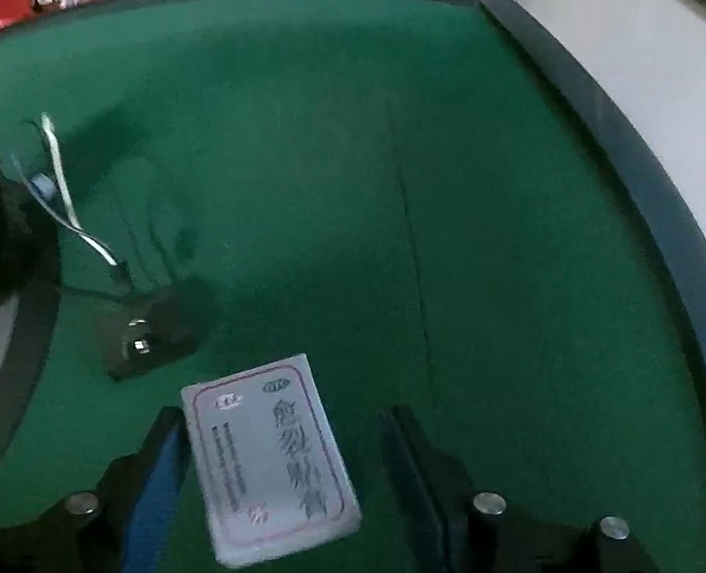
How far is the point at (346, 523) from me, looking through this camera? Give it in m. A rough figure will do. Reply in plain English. The camera sees the point at (346, 523) at a depth of 0.09 metres.
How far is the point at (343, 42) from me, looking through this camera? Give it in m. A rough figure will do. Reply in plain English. The camera sees the point at (343, 42) at a depth of 0.30 metres.
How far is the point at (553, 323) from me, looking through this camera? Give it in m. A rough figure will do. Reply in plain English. The camera sees the point at (553, 323) at a depth of 0.17 metres.
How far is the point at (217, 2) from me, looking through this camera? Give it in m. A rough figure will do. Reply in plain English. The camera sees the point at (217, 2) at a depth of 0.35 metres.
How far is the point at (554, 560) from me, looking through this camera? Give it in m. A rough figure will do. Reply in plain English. The camera sees the point at (554, 560) at a depth of 0.07 metres.
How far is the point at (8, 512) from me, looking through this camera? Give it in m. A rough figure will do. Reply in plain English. The camera sees the point at (8, 512) at a depth of 0.10 metres.
